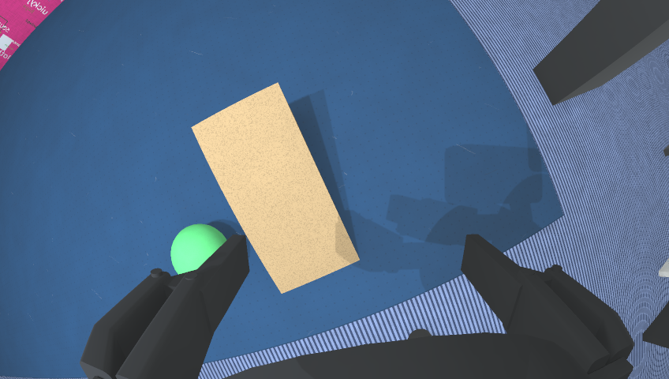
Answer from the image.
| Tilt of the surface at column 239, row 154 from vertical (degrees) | 67 |
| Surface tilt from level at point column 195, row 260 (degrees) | 20 |
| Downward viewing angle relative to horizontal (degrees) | 81 |
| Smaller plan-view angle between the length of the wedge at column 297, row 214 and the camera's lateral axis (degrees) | 65 |
